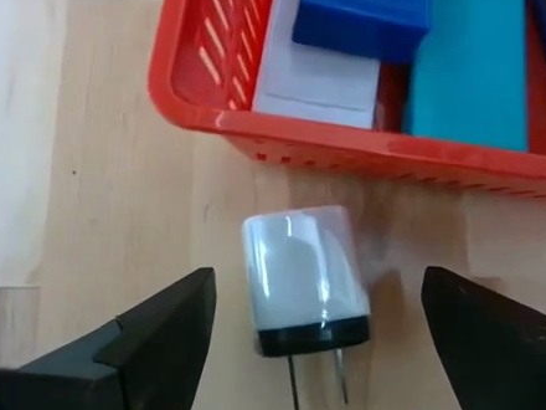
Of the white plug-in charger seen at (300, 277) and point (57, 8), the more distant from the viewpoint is point (57, 8).
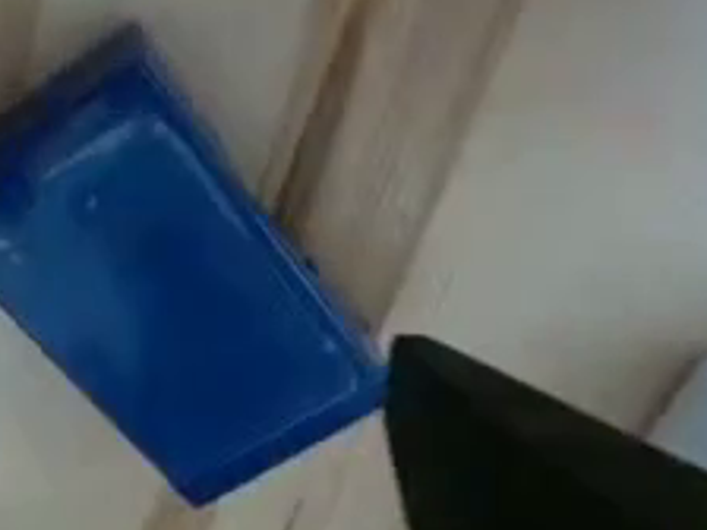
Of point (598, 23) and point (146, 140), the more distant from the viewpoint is point (598, 23).
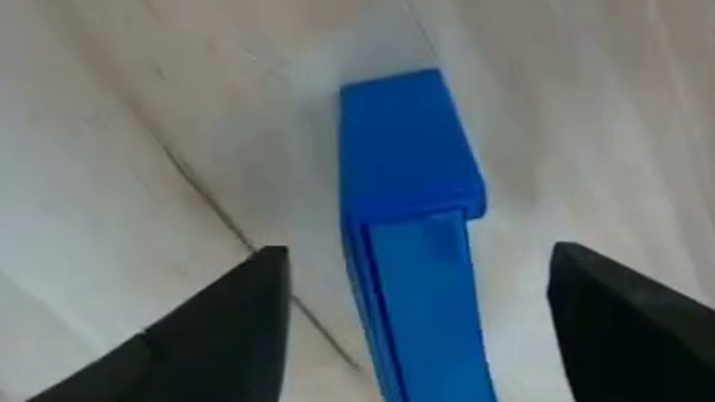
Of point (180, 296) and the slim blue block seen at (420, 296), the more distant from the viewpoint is point (180, 296).
